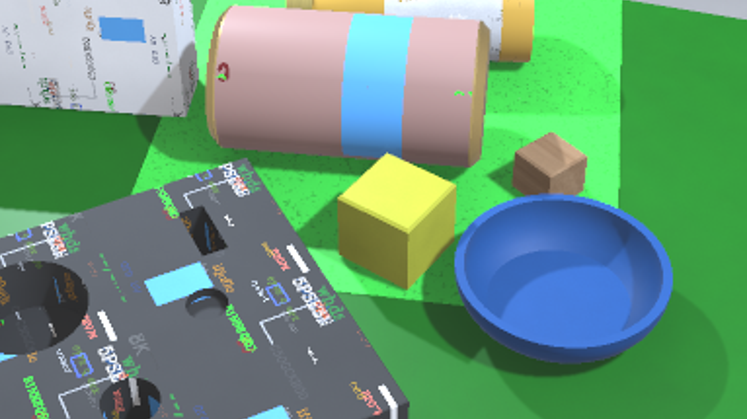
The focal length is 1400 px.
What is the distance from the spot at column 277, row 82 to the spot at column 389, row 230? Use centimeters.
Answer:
About 8.7 centimetres
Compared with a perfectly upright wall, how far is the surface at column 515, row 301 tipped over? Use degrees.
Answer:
About 90°
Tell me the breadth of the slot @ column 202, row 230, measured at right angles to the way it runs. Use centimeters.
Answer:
About 1.1 centimetres
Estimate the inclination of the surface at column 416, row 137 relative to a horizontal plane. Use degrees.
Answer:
About 89°
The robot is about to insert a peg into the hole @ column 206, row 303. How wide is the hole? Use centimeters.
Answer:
About 1.6 centimetres
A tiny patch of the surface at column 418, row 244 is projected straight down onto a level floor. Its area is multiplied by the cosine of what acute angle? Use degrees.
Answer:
About 90°
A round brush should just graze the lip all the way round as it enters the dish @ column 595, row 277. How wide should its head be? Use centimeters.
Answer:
About 7.8 centimetres
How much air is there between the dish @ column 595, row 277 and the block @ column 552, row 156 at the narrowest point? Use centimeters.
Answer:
About 1.1 centimetres
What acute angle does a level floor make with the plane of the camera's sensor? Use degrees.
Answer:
About 47°
